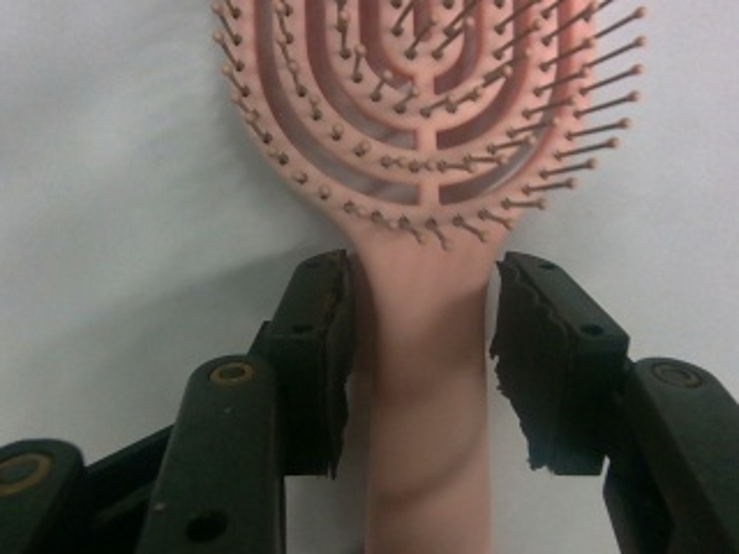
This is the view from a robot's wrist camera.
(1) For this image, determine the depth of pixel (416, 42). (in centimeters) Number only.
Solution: 8.0
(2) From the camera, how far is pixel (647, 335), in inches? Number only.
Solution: 4.6
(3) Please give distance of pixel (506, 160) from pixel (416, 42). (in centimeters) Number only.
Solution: 2.4
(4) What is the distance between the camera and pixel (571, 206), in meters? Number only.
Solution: 0.110
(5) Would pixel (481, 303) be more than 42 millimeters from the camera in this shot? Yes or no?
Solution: yes
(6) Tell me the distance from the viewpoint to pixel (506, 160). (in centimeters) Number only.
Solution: 8.4
